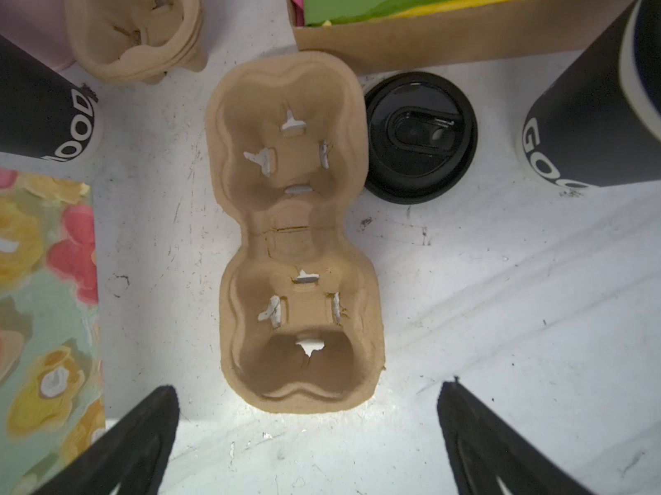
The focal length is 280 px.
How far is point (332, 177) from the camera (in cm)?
21.0
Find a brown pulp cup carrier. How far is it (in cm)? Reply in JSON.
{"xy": [286, 128], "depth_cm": 22.9}
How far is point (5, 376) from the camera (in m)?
0.132
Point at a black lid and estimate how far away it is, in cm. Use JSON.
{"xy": [421, 116], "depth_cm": 19.1}
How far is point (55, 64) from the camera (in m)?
0.255
